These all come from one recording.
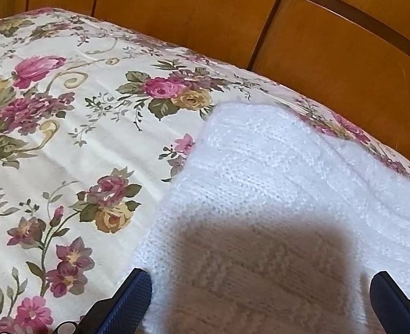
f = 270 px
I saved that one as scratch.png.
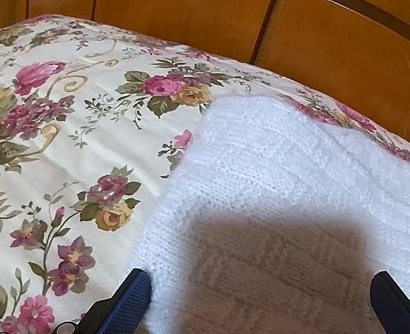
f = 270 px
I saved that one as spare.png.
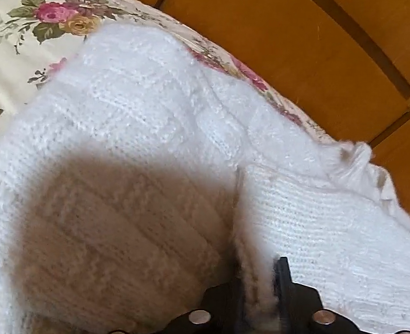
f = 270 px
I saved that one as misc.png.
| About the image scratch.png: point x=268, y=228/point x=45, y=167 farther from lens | point x=45, y=167 |
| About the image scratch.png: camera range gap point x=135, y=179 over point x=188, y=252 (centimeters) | 4.3 |
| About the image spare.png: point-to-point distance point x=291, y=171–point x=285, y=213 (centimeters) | 2.3 |
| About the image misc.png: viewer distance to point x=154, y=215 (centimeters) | 9.8 |
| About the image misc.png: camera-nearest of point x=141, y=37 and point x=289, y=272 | point x=289, y=272 |
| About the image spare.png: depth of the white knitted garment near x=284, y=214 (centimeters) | 11.5 |
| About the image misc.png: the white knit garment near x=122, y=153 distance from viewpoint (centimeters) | 9.7 |
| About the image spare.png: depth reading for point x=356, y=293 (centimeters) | 9.7 |
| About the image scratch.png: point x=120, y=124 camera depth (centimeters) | 18.5 |
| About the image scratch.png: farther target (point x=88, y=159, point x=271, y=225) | point x=88, y=159 |
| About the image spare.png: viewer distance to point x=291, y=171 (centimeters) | 12.6 |
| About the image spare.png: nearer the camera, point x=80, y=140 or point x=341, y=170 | point x=341, y=170 |
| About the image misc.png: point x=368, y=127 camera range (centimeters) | 37.1 |
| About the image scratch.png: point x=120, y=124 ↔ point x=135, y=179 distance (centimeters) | 5.4 |
